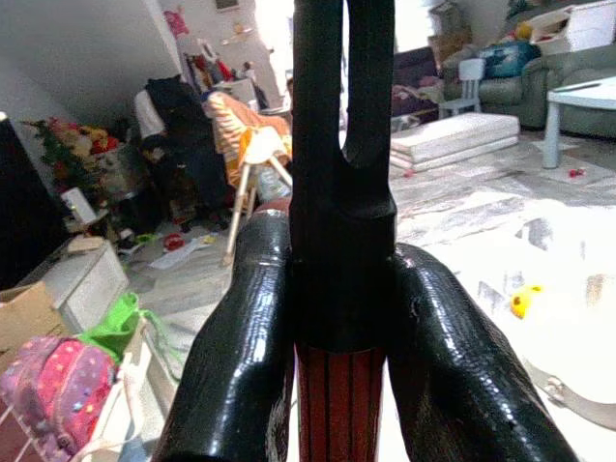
- camera-to-red dustpan handle at <337, 404> distance (inches): 3.6
- depth to pixel <382, 37> (inches): 2.6
- true distance pixel <49, 386> to pixel <300, 107> (inches): 31.7
- closer: pixel <313, 251> or pixel <558, 371>: pixel <313, 251>
- closer to camera (pixel <349, 127> vs pixel <49, 386>): pixel <349, 127>
- distance from camera to pixel <593, 303> (inches): 41.4
- straight-line distance pixel <313, 251> to the red dustpan handle at <337, 404> (inches): 1.6
